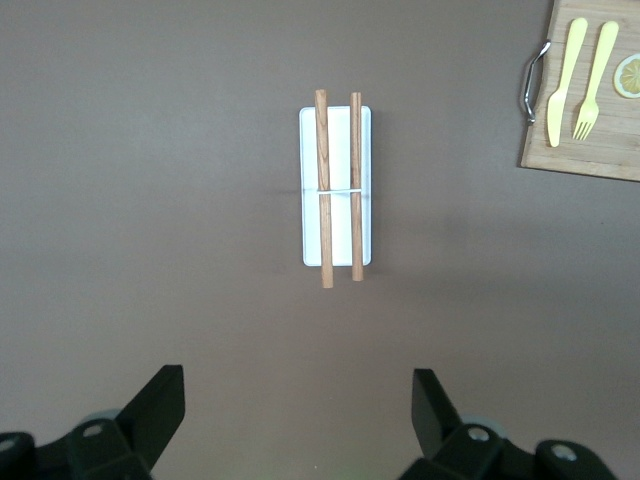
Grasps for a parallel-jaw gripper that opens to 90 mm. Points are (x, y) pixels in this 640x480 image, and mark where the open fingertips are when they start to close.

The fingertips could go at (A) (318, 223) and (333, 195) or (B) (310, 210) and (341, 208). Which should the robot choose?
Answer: B

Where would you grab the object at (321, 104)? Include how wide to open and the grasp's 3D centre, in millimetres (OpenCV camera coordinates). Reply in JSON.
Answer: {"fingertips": [[310, 193], [341, 191]], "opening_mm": 40, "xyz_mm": [3, -67, 503]}

